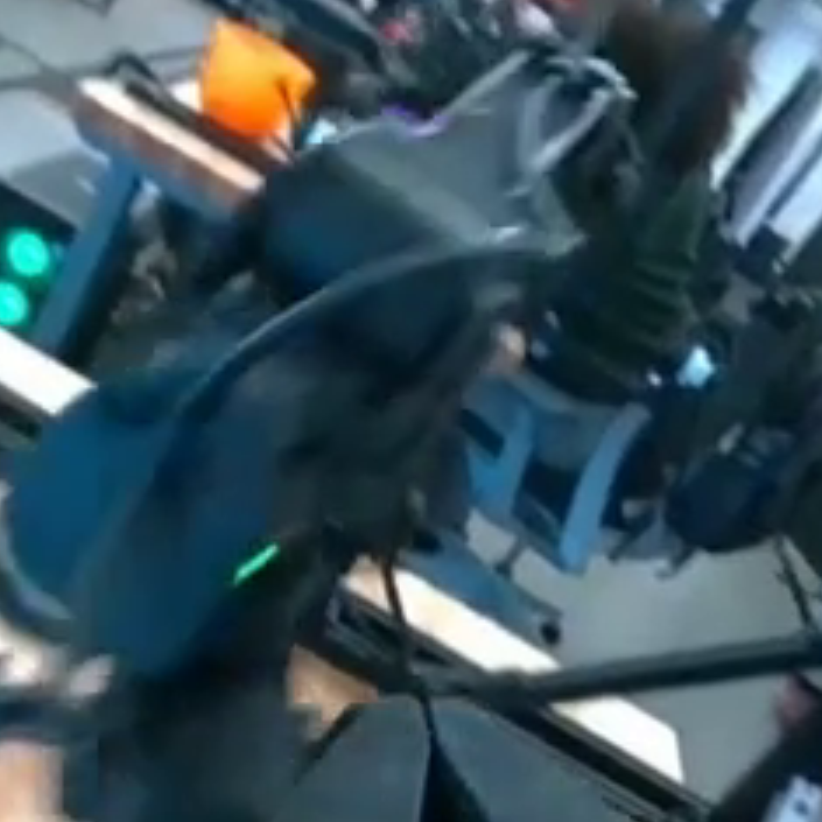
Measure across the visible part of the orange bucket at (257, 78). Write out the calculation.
Physical span ≈ 17.9 cm
Opposite edges: (204, 62), (298, 109)
Span in pixels = √((298 − 204)² + (109 − 62)²) = 105 px
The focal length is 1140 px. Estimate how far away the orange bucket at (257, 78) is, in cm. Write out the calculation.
Distance = focal length × physical span ÷ span in pixels = 1140 × 17.9 ÷ 105 = 194.3 cm
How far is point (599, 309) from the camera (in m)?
1.909
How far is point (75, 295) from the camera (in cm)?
196.7
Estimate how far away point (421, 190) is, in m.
0.322
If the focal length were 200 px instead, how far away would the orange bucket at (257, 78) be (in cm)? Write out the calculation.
Distance = focal length × physical span ÷ span in pixels = 200 × 17.9 ÷ 105 = 34.1 cm
